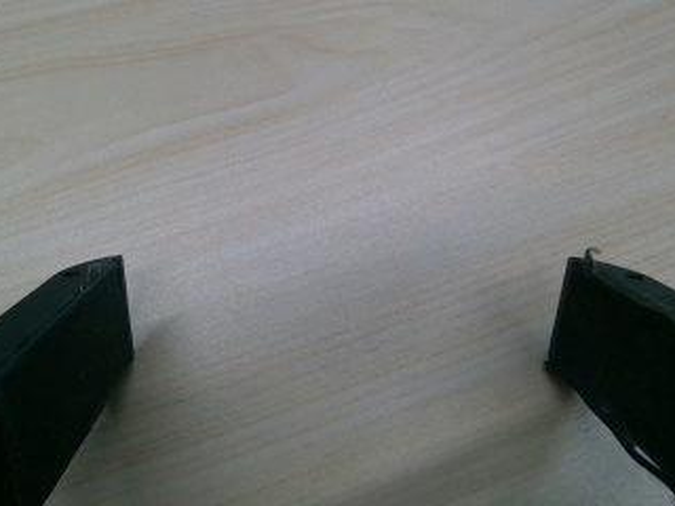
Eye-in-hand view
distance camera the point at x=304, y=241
0.113 m
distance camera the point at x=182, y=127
0.127 m
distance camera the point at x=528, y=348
0.104 m
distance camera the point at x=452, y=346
0.103 m
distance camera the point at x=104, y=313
0.075 m
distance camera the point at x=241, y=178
0.120 m
